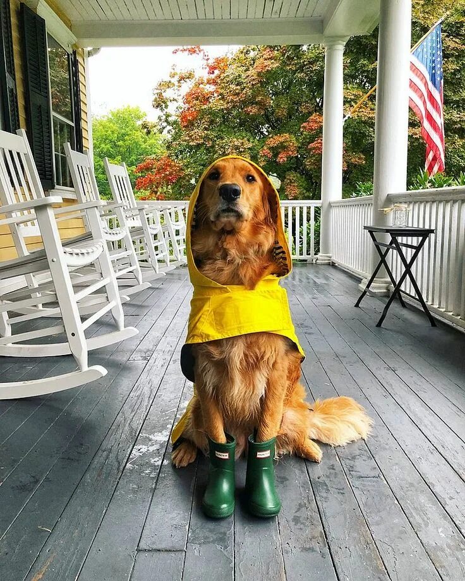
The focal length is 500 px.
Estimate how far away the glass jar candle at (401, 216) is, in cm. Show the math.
Edges: (400, 204), (400, 226)
Physical size ≈ 17.0 cm
Size in pixels = 226 − 204 = 22 px
Depth = focal length × physical size ÷ size in pixels = 500 × 17.0 ÷ 22 = 386.4 cm
